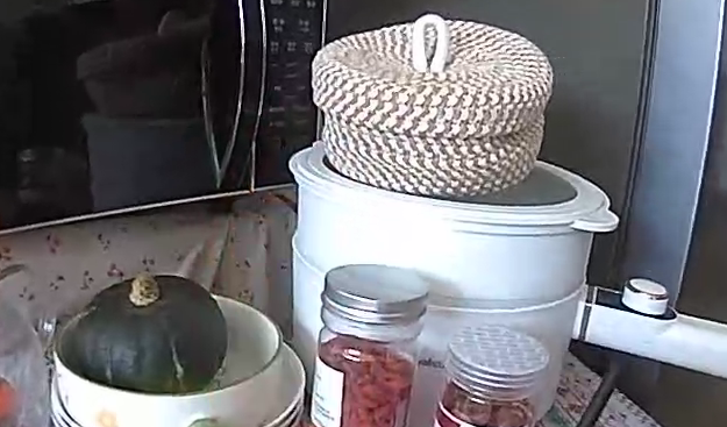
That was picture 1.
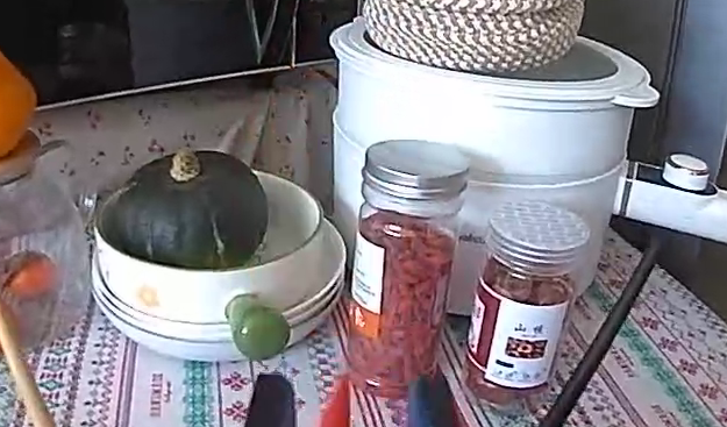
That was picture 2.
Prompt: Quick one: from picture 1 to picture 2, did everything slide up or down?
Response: up

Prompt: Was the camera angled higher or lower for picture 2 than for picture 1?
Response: lower

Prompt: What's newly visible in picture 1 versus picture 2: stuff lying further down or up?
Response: up

